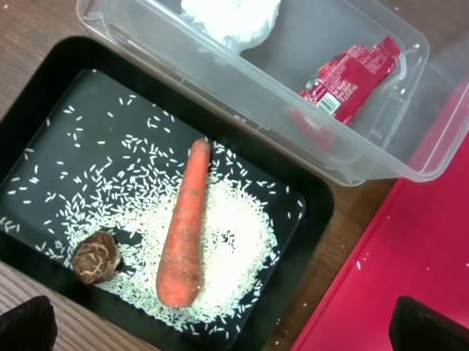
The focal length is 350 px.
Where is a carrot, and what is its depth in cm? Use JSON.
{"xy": [178, 277], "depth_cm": 27.5}
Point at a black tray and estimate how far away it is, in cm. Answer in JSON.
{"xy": [69, 81], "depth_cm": 31.0}
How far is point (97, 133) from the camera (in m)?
0.312
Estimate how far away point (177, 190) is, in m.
0.317
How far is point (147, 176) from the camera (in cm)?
31.4
